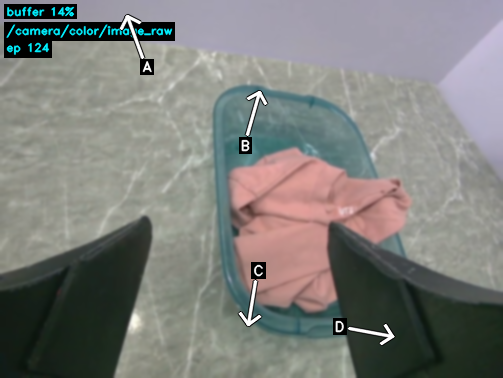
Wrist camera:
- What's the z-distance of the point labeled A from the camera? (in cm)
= 54.9
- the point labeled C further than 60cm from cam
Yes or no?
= No
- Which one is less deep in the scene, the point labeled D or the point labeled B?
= point labeled D
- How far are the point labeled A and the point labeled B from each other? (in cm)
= 28.9
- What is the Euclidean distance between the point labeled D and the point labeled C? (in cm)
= 32.8
